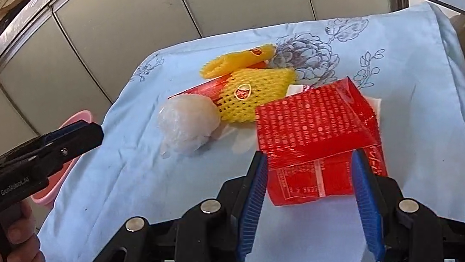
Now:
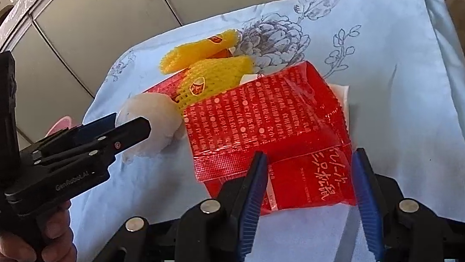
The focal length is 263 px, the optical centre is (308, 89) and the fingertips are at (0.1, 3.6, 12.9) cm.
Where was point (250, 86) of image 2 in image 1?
[312, 93]
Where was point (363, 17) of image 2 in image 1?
[387, 42]
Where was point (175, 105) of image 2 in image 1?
[216, 107]
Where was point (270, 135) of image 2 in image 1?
[327, 133]
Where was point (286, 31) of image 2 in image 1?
[317, 50]
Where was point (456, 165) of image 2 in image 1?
[464, 169]
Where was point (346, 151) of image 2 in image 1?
[379, 150]
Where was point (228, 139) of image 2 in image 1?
[291, 135]
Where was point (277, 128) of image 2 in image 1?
[333, 127]
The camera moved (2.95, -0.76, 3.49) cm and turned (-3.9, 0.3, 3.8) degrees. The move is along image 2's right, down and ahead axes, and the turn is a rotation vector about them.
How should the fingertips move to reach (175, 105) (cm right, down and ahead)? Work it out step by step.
Match in image 1: (216, 107)
Lens distortion: too large to triangulate
Estimated depth ≈ 22.1 cm
Right of the camera ≈ -12.4 cm
Down from the camera ≈ 1.4 cm
Offset = (right, down, depth) − fingertips = (-12.4, 1.4, 22.1) − (0.1, 3.6, 12.9) = (-12.5, -2.2, 9.2) cm
Between the fingers? no
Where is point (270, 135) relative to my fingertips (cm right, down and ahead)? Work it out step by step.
Match in image 1: (327, 133)
Lens distortion: small
With the camera's turn undone = (327, 133) rotated by (3.9, -0.3, -3.8) degrees = (328, 113)
Disparity in x = 328 − 270 = 58 px
Pixels from centre = 328 − 308 = 20 px
Depth = (focal length × move right − pixels from centre × move ahead) / disparity = (263 × 2.95 − 20 × 3.49) / 58 = (775.85 − 69.8) / 58 = 706.05 / 58 = 12.2 cm
Right of the camera = (x − centre x) × depth / focal length = (270 − 308) × 12.2 / 263 = -1.8 cm
Down from the camera = (y − centre y) × depth / focal length = (135 − 89) × 12.2 / 263 = 2.1 cm
Offset = (right, down, depth) − fingertips = (-1.8, 2.1, 12.2) − (0.1, 3.6, 12.9) = (-1.9, -1.5, -0.7) cm
Between the fingers? maybe
